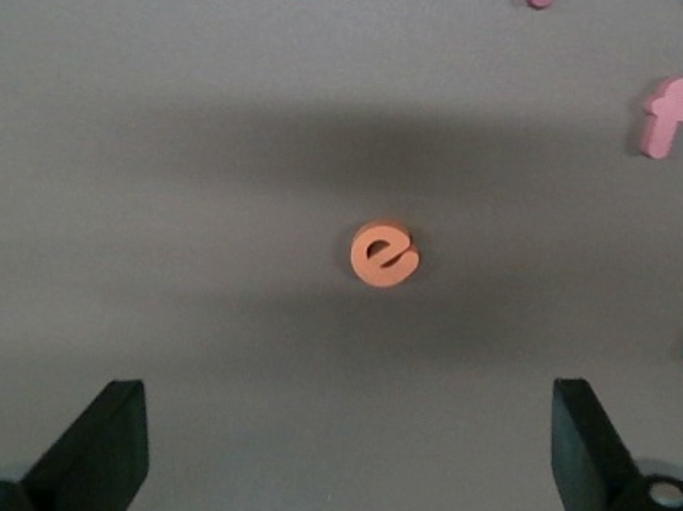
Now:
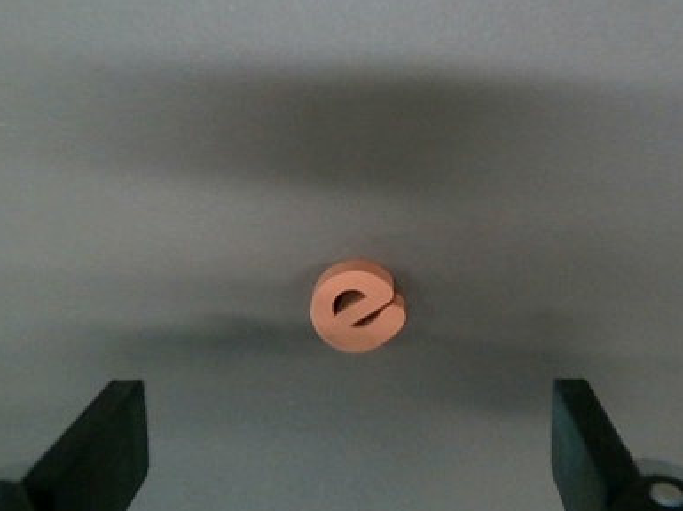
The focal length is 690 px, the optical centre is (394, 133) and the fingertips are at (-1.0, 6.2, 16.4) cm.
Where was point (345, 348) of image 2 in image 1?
[376, 283]
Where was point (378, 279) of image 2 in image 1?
[399, 232]
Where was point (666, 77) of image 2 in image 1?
[601, 84]
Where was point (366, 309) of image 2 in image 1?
[390, 254]
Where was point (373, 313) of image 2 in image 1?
[396, 257]
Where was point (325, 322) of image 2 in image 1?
[361, 264]
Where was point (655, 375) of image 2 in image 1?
[601, 307]
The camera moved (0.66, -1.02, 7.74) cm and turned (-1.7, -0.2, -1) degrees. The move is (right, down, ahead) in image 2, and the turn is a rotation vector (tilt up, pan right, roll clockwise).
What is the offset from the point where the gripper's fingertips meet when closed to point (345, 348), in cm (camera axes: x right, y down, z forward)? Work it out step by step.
Same point in image 1: (376, 283)
Lens distortion: small
Without the rotation = (376, 283) rotated by (1.7, 0.2, 1) degrees = (376, 261)
Parallax in y = 261 − 348 = -87 px
Pixels from centre = 261 − 133 = 128 px
Depth = (focal length × move down − pixels from centre × move ahead) / parallax = (690 × (-1.02) − 128 × 7.74) / (-87) = (-703.8 − 990.72) / (-87) = -1694.52 / (-87) = 19.5 cm
Right of the camera = (x − centre x) × depth / focal length = (345 − 394) × 19.5 / 690 = -1.4 cm
Down from the camera = (y − centre y) × depth / focal length = (348 − 133) × 19.5 / 690 = 6.1 cm
Offset = (right, down, depth) − fingertips = (-1.4, 6.1, 19.5) − (-1.0, 6.2, 16.4) = (-0.4, -0.1, 3.1) cm
Between the fingers? no
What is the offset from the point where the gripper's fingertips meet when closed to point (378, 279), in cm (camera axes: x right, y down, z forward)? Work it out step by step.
Same point in image 1: (399, 232)
Lens distortion: small
Without the rotation = (399, 232) rotated by (1.7, 0.2, 1) degrees = (400, 211)
Parallax in y = 211 − 279 = -68 px
Pixels from centre = 211 − 133 = 78 px
Depth = (focal length × move down − pixels from centre × move ahead) / parallax = (690 × (-1.02) − 78 × 7.74) / (-68) = (-703.8 − 603.72) / (-68) = -1307.52 / (-68) = 19.2 cm
Right of the camera = (x − centre x) × depth / focal length = (378 − 394) × 19.2 / 690 = -0.4 cm
Down from the camera = (y − centre y) × depth / focal length = (279 − 133) × 19.2 / 690 = 4.1 cm
Offset = (right, down, depth) − fingertips = (-0.4, 4.1, 19.2) − (-1.0, 6.2, 16.4) = (0.6, -2.1, 2.8) cm
Between the fingers? no
